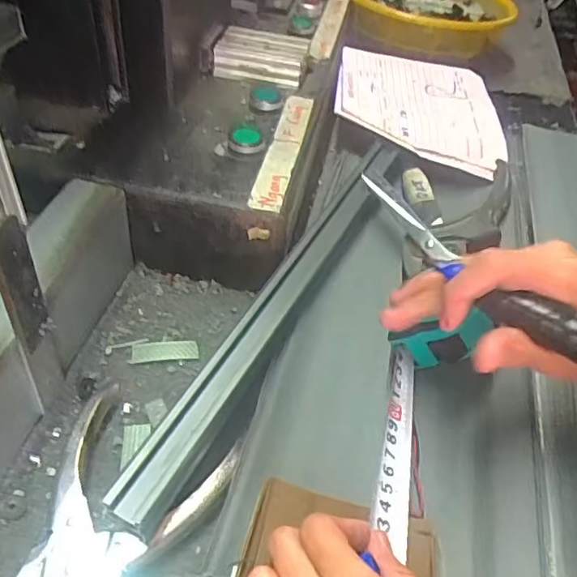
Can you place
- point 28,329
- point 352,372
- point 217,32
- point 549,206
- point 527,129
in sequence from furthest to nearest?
1. point 549,206
2. point 527,129
3. point 217,32
4. point 352,372
5. point 28,329

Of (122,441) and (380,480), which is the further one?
(122,441)

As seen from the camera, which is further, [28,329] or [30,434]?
[30,434]

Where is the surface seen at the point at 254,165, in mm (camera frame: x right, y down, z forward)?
(-26, -91, 421)

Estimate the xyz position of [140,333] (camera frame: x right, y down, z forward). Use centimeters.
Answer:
(-10.4, 3.2, 39.9)

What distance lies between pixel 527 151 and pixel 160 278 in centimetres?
45.0

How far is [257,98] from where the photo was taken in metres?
0.467

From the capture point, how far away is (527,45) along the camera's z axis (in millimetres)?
868

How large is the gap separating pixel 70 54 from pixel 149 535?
34.0 centimetres

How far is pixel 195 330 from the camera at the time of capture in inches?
15.96

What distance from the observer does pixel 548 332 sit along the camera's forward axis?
0.254 m

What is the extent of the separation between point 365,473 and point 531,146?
476 millimetres

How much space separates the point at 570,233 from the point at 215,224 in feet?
1.675

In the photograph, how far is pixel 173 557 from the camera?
29.9 cm

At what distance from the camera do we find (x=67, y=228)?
354 mm

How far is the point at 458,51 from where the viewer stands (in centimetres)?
67.5

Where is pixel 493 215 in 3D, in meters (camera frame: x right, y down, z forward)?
(0.164, -0.059, 0.454)

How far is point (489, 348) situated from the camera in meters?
0.255

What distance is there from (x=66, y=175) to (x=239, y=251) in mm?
130

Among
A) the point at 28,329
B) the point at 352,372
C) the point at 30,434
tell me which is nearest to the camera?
the point at 28,329

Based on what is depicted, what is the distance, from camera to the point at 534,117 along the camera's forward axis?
699mm

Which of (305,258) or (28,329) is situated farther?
(305,258)

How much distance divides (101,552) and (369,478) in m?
0.146
